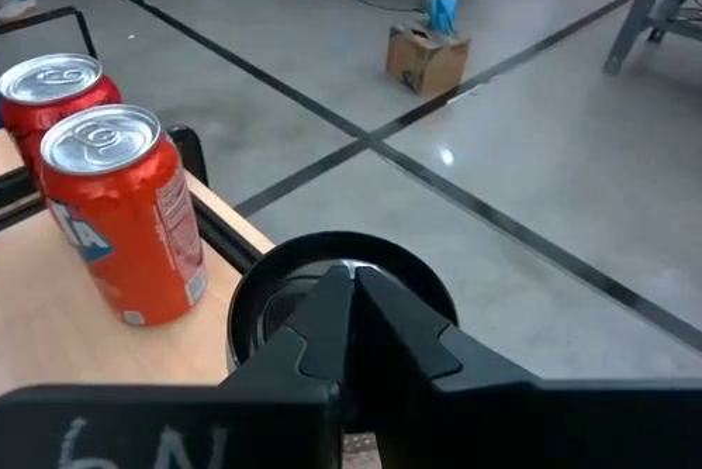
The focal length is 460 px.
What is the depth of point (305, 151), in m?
1.85
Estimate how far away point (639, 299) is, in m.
1.36
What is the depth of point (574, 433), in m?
0.04
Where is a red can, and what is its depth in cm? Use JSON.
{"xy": [111, 161], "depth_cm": 20.4}
